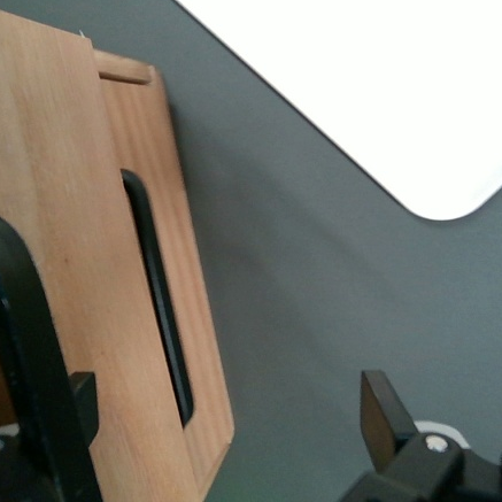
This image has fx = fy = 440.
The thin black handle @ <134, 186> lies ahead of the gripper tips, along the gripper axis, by eleven centimetres.
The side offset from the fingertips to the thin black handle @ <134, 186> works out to six centimetres to the left.
